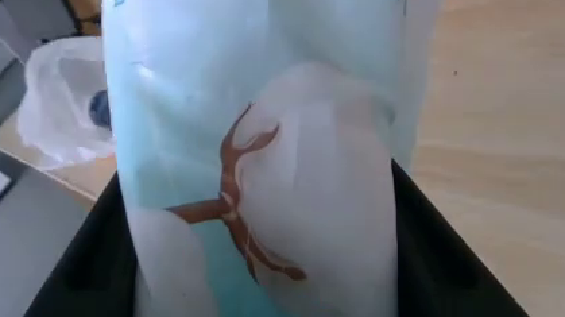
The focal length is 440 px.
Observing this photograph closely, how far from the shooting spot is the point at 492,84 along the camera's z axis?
1.102 feet

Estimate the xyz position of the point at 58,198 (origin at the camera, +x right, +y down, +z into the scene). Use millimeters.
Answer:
(-1551, 284, 2888)

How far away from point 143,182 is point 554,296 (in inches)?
8.79

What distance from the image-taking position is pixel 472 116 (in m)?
0.326

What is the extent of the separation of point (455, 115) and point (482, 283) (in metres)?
0.272

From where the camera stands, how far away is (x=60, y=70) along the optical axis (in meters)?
0.668

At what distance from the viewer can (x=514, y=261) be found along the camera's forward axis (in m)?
0.248

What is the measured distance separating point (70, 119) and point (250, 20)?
0.629 m

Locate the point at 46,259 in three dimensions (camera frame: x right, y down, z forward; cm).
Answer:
(-137.4, 59.4, 240.4)

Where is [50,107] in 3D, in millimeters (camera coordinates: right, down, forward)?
(-346, -77, 624)

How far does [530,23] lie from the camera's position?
1.164 feet

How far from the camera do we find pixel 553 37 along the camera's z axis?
33.5 centimetres

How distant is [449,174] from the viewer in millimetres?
304

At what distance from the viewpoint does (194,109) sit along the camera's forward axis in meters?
0.085

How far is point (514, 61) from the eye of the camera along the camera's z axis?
1.114 feet
